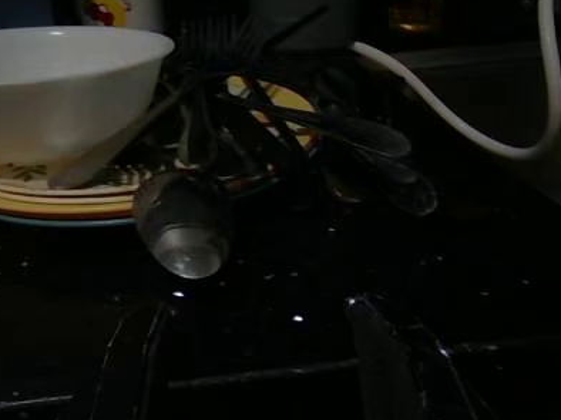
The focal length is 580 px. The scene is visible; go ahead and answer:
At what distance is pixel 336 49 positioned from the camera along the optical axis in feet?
1.923

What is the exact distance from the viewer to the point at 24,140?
258 mm

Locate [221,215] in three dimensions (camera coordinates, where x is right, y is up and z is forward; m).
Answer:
(-0.023, -0.002, 0.226)

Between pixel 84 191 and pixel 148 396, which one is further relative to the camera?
pixel 84 191

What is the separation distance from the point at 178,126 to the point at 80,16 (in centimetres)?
31.1

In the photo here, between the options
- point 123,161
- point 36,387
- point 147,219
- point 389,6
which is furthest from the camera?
point 389,6

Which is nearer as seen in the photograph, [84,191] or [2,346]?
[2,346]

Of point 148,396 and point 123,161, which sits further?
point 123,161

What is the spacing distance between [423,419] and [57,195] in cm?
20.6

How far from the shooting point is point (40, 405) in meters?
0.166

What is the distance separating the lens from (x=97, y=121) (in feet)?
0.893

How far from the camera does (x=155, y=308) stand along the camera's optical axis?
0.097 metres

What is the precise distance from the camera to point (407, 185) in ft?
0.926

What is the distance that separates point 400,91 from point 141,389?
402 millimetres

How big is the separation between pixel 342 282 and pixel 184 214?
0.214ft

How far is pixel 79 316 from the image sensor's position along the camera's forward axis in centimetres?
20.5

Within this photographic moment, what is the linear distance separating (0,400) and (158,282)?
0.074m

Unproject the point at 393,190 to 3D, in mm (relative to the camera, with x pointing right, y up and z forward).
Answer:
(54, 9, 286)

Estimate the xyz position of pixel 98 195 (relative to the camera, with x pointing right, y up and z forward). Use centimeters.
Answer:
(-7.7, 0.6, 24.4)

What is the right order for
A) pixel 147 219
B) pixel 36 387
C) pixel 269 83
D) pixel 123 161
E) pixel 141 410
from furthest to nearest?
1. pixel 269 83
2. pixel 123 161
3. pixel 147 219
4. pixel 36 387
5. pixel 141 410

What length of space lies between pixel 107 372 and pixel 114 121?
0.222m

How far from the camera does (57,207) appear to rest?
23.6cm

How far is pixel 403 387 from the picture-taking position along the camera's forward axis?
82 millimetres
